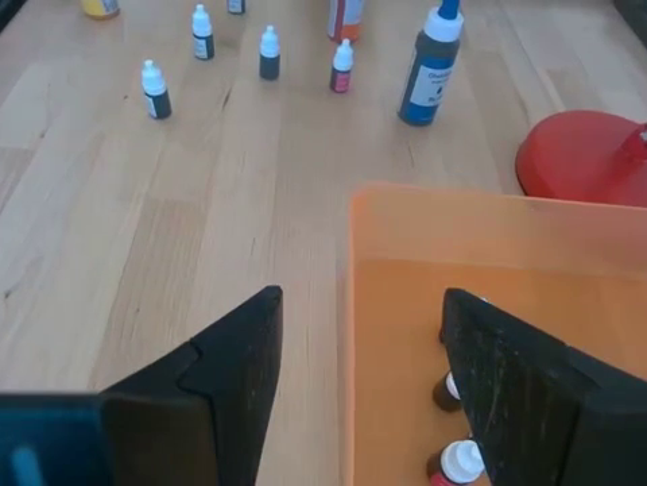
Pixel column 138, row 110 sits 377 mm from the camera.
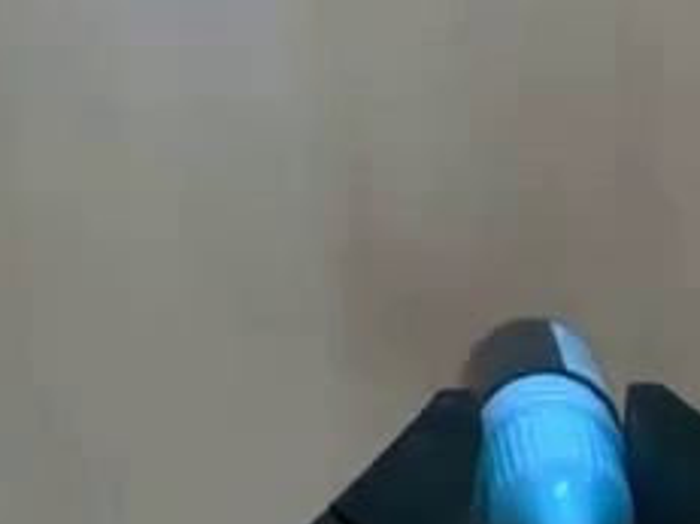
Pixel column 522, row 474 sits 86 mm from the camera.
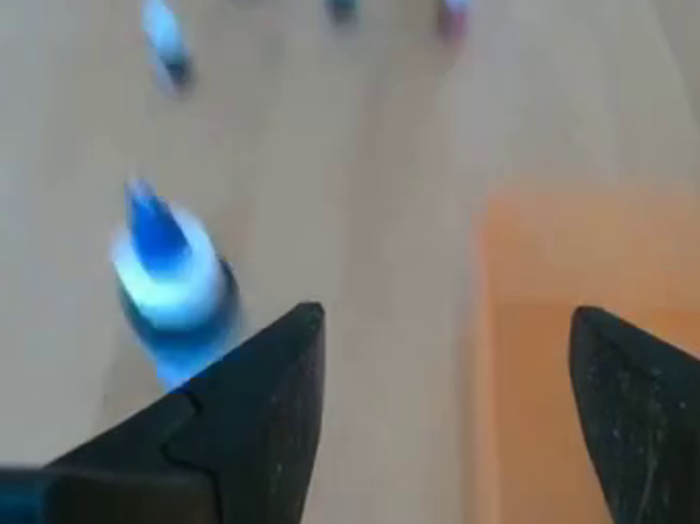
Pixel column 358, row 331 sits 285 mm from the camera.
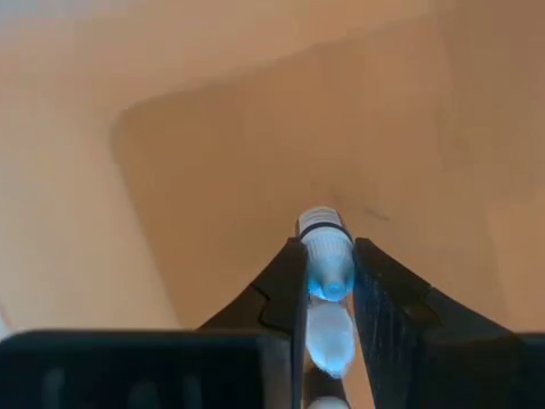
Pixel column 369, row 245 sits 103 mm from the camera.
